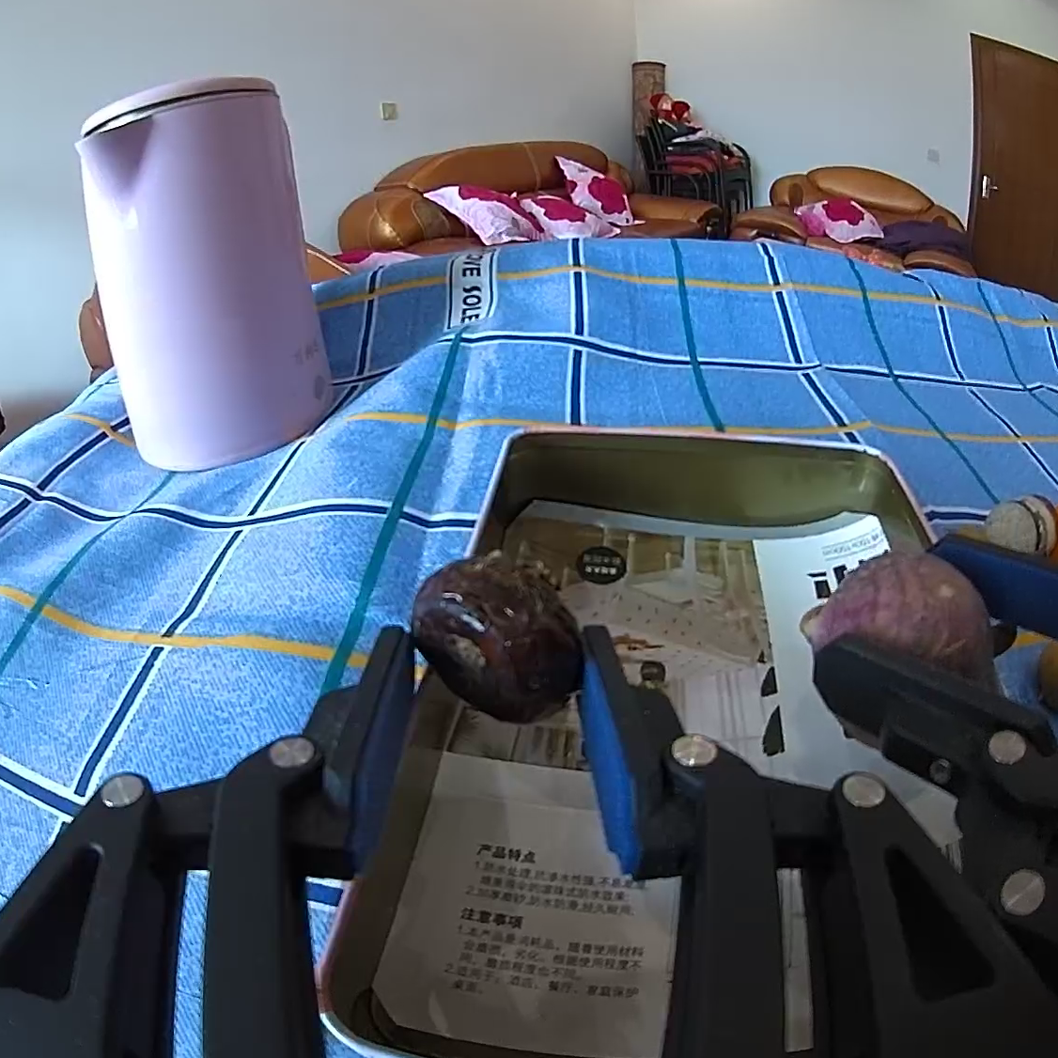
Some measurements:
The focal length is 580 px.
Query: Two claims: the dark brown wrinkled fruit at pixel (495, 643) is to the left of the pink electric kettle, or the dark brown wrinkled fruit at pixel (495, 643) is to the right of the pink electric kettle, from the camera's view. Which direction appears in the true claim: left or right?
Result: right
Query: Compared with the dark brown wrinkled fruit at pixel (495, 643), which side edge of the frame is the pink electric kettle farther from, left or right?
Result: right
